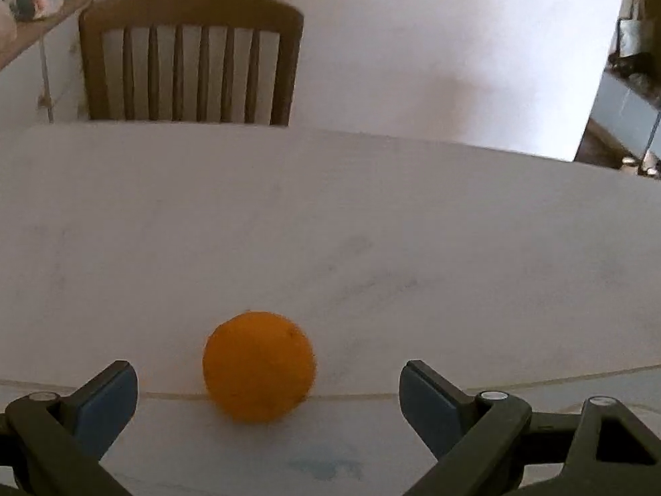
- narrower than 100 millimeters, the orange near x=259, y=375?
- Yes.
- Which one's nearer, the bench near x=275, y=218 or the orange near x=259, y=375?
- Looks like the orange.
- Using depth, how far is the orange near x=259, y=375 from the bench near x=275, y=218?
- approx 17.4 centimeters
